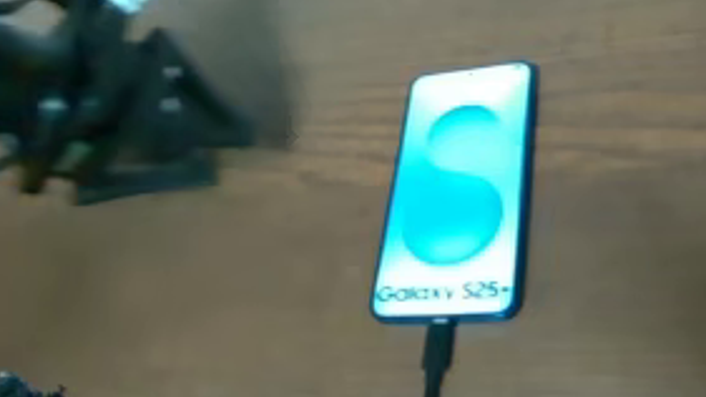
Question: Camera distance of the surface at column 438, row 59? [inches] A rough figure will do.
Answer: That's 20 inches.

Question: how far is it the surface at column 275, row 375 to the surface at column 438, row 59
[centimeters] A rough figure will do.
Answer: That's roughly 21 centimeters.

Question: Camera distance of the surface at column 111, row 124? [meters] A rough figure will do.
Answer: About 0.41 meters from the camera.

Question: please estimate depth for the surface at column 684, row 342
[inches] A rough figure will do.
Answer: Its depth is about 14 inches.

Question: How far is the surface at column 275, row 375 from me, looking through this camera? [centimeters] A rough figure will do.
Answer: 42 centimeters or so.

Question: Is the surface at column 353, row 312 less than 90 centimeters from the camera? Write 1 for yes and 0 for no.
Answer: 1

